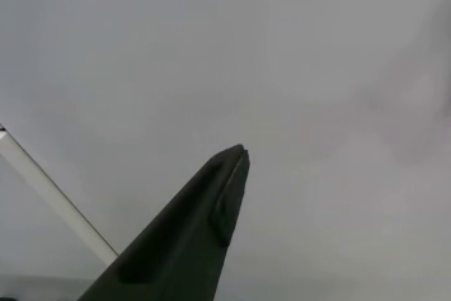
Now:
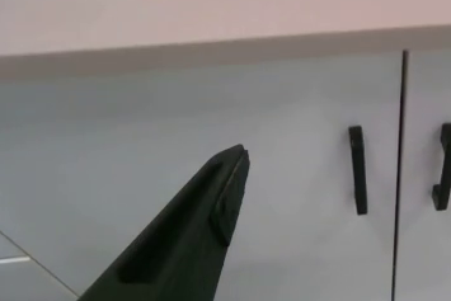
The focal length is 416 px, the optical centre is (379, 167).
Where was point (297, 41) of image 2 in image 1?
out of view
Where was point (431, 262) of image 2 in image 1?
out of view
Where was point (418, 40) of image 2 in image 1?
out of view
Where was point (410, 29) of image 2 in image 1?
out of view
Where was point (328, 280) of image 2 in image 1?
[393, 234]
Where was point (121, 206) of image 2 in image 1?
[125, 59]
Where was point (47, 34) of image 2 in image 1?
out of view
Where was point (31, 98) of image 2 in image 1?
out of view
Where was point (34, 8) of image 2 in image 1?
out of view
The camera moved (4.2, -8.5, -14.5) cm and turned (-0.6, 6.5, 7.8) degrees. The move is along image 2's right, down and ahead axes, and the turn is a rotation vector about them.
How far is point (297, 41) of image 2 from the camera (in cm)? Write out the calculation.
In image 1: out of view, so can't triangulate
Depth: about 27.7 cm
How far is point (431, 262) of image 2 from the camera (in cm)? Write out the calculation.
In image 1: out of view, so can't triangulate
Depth: about 52.1 cm
